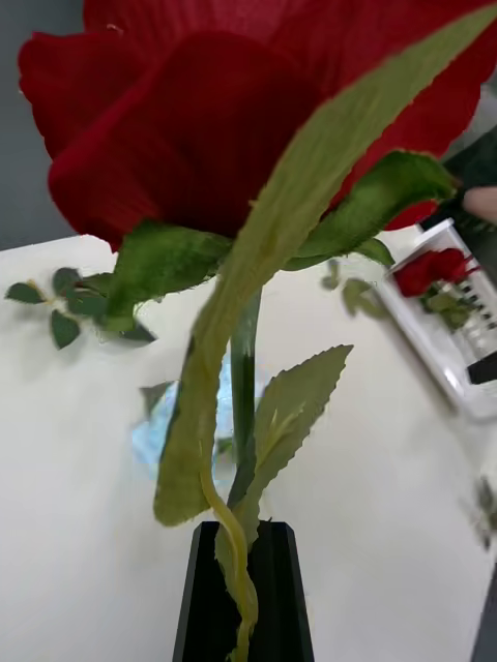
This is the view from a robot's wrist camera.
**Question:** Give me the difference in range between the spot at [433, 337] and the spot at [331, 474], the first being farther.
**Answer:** 12.2 in

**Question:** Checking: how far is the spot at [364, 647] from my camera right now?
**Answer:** 17.9 in

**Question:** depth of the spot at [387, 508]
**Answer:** 22.4 in

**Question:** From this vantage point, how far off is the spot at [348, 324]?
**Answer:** 28.0 in

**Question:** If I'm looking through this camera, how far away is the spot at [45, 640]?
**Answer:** 11.9 in

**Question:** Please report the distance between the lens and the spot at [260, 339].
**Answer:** 22.4 in

